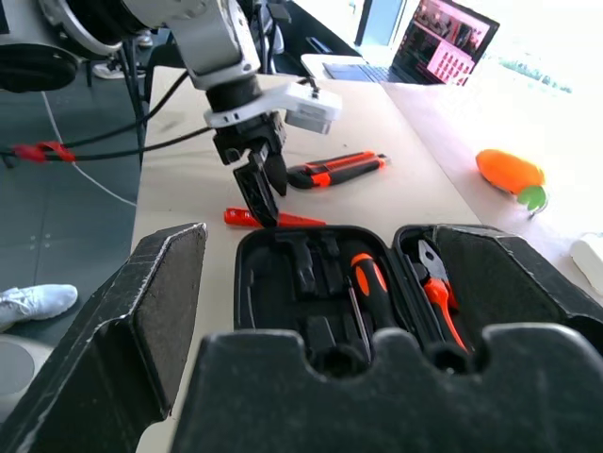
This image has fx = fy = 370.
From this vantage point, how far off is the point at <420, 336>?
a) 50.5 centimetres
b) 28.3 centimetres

b) 28.3 centimetres

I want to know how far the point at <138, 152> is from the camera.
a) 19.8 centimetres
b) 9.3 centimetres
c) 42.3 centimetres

c) 42.3 centimetres

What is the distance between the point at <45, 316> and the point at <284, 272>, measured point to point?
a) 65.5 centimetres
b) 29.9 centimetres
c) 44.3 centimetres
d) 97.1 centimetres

d) 97.1 centimetres

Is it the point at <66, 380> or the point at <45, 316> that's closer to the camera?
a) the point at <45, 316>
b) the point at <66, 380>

b) the point at <66, 380>

